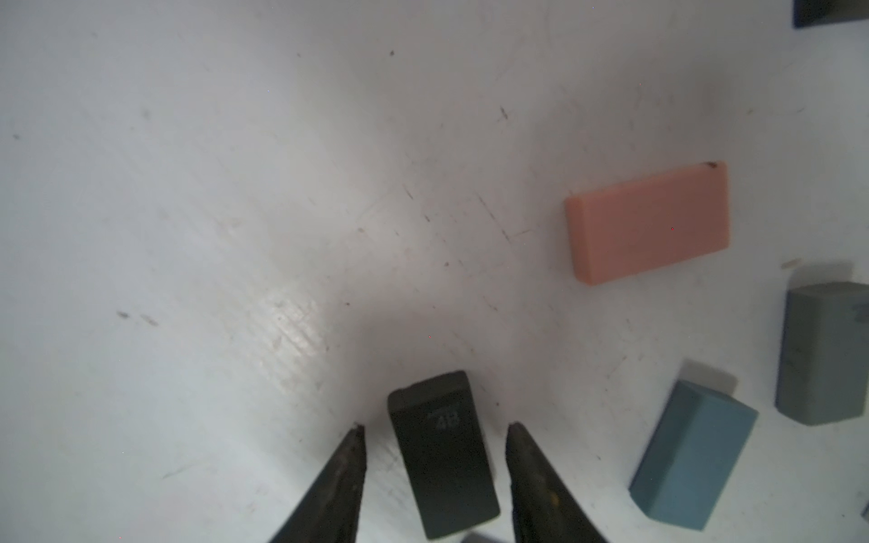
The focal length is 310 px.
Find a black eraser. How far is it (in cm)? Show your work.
Location: (441, 451)
Opposite edges: (405, 467), (484, 443)
Size in the image = sqrt((484 - 405)**2 + (467 - 443)**2) = 83 px
True size ~ 2.4 cm
Depth = focal length * true size / size in the image = 310 * 2.4 / 83 = 9.0 cm
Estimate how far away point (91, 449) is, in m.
0.087
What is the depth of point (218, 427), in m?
0.091
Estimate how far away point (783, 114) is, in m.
0.095
